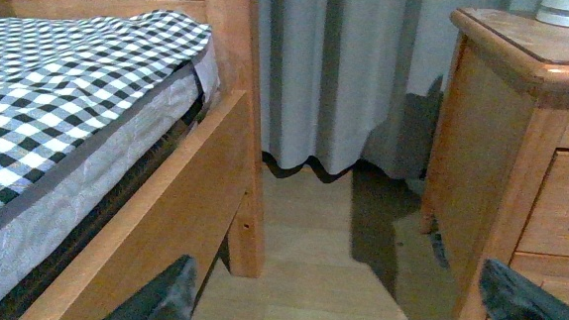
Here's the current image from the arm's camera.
**Operator check: the checked mattress located at (x=73, y=75) left or right of TCP?**
left

**How far in front of the end effector tip, along its axis, is the checked mattress located at (x=73, y=75)? Answer in cm.**
approximately 22.6 centimeters

